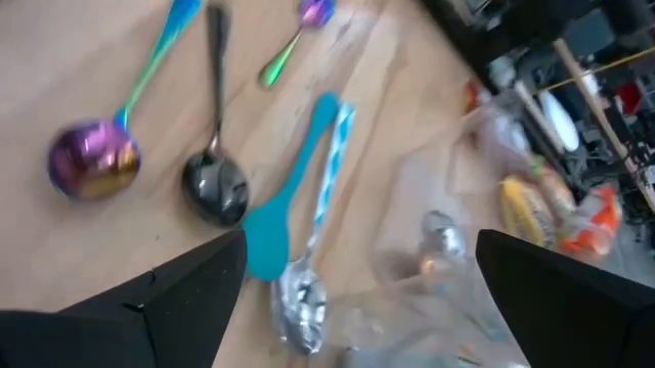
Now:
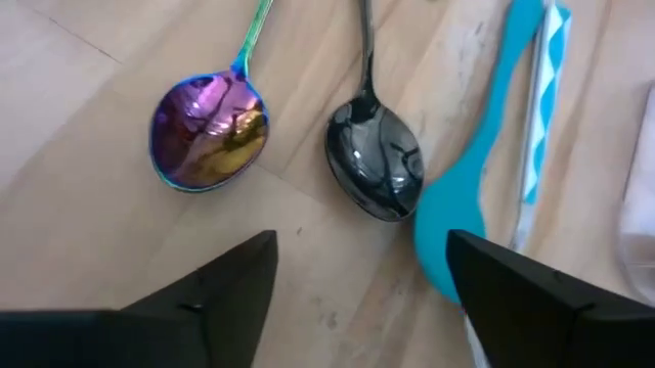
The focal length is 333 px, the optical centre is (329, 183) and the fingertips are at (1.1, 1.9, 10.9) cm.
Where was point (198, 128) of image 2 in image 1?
[89, 161]
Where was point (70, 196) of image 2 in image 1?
out of view
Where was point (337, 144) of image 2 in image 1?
[189, 179]
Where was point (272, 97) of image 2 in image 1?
[145, 142]
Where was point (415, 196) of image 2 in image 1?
[240, 214]
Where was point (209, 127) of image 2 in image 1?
[98, 159]
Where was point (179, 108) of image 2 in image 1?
[76, 145]
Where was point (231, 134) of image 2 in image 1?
[113, 165]
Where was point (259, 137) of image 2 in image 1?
[133, 170]
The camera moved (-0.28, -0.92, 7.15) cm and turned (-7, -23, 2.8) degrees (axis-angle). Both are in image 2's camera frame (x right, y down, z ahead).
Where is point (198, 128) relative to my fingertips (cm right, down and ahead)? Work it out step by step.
Same point in image 1: (89, 161)
Lens distortion: small
With the camera's turn undone = (89, 161) rotated by (7, 23, -2.8) degrees = (250, 133)
Parallax in x = 250 - 198 = 52 px
Pixels from centre = 250 - 329 = -79 px
Depth = (focal length · move right - pixels from centre · move ahead) / parallax = (333 · (-0.28) - (-79) · 7.15) / 52 = (-93.24 - (-564.85)) / 52 = 471.61 / 52 = 9.1 cm
Right of the camera = (x - centre x) · depth / focal length = (198 - 329) · 9.1 / 333 = -3.6 cm
Down from the camera = (y - centre y) · depth / focal length = (128 - 183) · 9.1 / 333 = -1.5 cm
From the fingertips = (right, down, depth) - fingertips = (-3.6, -1.5, 9.1) - (1.1, 1.9, 10.9) = (-4.7, -3.4, -1.8) cm
Is that point where the fingertips would close? no
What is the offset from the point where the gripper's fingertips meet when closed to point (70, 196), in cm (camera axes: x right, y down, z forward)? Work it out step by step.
Same point in image 1: out of view, so can't triangulate
Depth ≈ 9.6 cm
Right of the camera = (x - centre x) · depth / focal length = (70 - 329) · 9.6 / 333 = -7.5 cm
Down from the camera = (y - centre y) · depth / focal length = (196 - 183) · 9.6 / 333 = 0.4 cm
From the fingertips = (right, down, depth) - fingertips = (-7.5, 0.4, 9.6) - (1.1, 1.9, 10.9) = (-8.6, -1.5, -1.3) cm
Is that point where the fingertips would close? no
